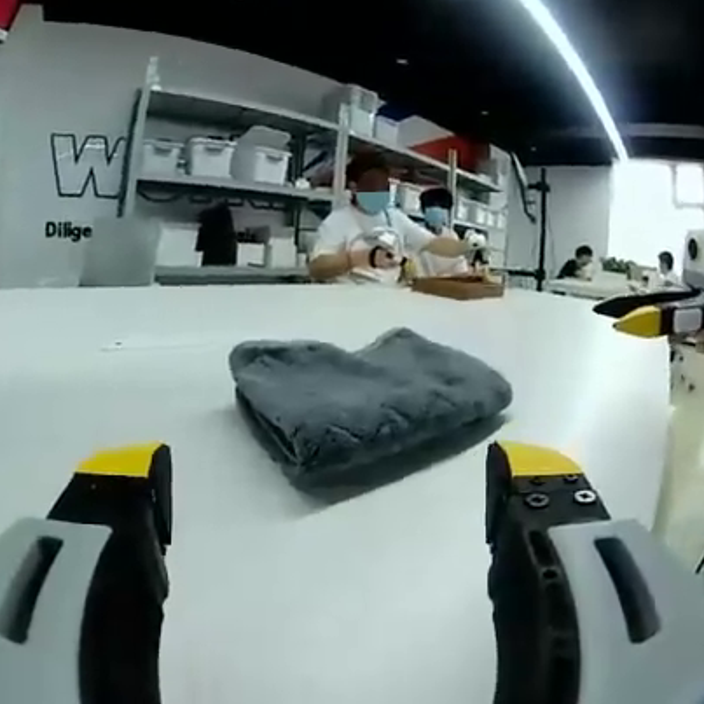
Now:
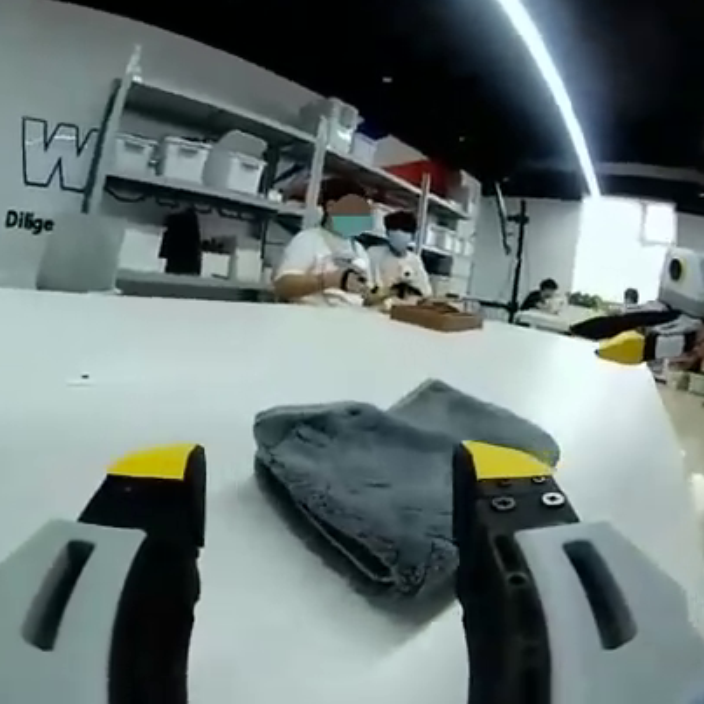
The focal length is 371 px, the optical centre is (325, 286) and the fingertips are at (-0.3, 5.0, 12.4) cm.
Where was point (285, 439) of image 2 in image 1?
[250, 364]
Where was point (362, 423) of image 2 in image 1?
[320, 357]
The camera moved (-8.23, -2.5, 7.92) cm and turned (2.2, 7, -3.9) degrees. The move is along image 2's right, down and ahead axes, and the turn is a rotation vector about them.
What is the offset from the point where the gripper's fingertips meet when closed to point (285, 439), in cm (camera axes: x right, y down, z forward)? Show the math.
Same point in image 1: (250, 364)
Lens distortion: small
With the camera's turn undone = (250, 364) rotated by (-2.2, -7, 3.9) degrees = (195, 375)
Shift in x = 195 - 285 = -90 px
Pixels from centre = 195 - 325 = -130 px
Depth = (focal length * move right - pixels from centre * move ahead) / shift = (371 * (-8.23) - (-130) * 7.92) / (-90) = (-3053.33 - (-1029.6)) / (-90) = -2023.73 / (-90) = 22.5 cm
Right of the camera ~ -2.6 cm
Down from the camera ~ 9.9 cm
From the fingertips = (right, down, depth) - fingertips = (-2.6, 9.9, 22.5) - (-0.3, 5.0, 12.4) = (-2.3, 4.9, 10.1) cm
Between the fingers? no
